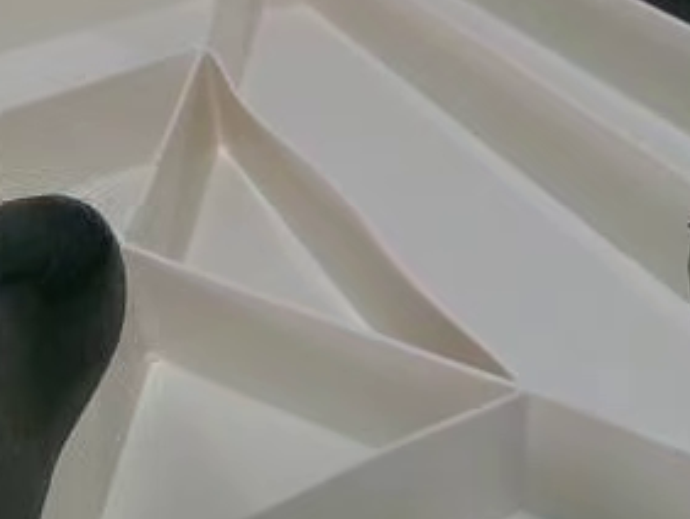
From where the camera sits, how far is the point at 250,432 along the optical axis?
0.205 m

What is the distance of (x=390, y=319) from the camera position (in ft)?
0.749

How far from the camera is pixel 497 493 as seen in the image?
7.41 inches

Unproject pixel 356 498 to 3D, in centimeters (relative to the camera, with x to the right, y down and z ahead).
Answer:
(0.2, 4.3, 18.5)

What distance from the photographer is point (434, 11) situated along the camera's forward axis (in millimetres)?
325

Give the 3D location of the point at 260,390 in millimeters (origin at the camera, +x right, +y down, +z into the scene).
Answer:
(-18, 27, 214)

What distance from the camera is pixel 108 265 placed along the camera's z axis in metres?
0.096

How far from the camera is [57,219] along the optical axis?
91 millimetres

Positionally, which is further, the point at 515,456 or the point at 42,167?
the point at 42,167

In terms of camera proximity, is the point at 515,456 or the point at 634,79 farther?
the point at 634,79

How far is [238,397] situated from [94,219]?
12.3 cm

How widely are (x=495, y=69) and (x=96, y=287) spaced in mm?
221

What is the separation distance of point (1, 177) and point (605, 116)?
0.172 metres

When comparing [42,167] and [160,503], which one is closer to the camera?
[160,503]

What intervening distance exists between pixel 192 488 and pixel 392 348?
4.7 cm

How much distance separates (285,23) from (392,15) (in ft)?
0.157

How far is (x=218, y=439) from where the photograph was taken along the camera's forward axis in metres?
0.205

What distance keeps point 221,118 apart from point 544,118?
95 mm

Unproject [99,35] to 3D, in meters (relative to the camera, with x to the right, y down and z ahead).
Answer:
(-0.093, -0.084, 0.366)

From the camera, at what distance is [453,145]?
28.6cm

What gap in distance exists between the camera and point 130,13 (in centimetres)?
37.6
